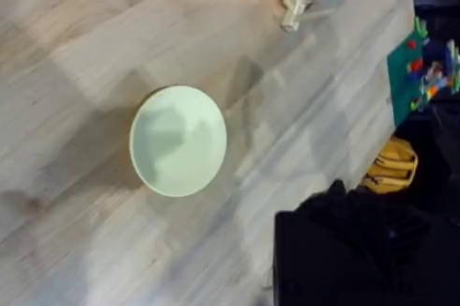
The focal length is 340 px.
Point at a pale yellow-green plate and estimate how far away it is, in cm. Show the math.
Position in the image: (178, 135)
Edge pixels: (178, 86), (178, 196)
Apparent size = 196 - 86 = 110 px
Physical size ≈ 11.3 cm
Distance = focal length · physical size / apparent size = 340 · 11.3 / 110 = 34.9 cm
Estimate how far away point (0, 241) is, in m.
0.260
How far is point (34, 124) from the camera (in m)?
0.263
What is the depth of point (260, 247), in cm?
48.8
